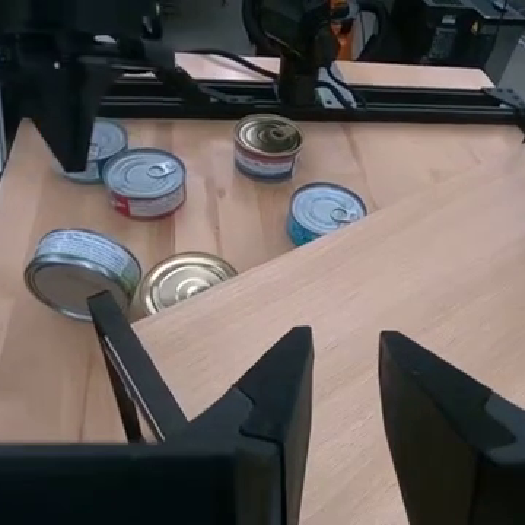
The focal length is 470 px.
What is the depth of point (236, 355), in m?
0.248
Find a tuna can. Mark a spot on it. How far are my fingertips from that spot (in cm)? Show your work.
Where the fingertips would meet: pixel (354, 345), depth ~ 10.9 cm
Tuna can: pixel (80, 264), depth ~ 35.8 cm
Ahead = object depth - fingertip depth = 35.8 - 10.9 = 24.9 cm
Right of the fingertips ~ -18.4 cm
Down from the fingertips ~ -1.9 cm
Straight-line distance = sqrt(ahead**2 + right**2 + down**2) = sqrt(24.9**2 + (-18.4)**2 + (-1.9)**2) = 31.0 cm
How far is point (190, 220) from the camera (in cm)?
51.2
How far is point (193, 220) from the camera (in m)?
0.513
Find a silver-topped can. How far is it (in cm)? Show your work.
Location: (146, 172)
Opposite edges: (105, 183), (184, 183)
Size in the image = 184 - 105 = 79 px
Real size ~ 7.9 cm
Distance = focal length * real size / size in the image = 470 * 7.9 / 79 = 47.0 cm
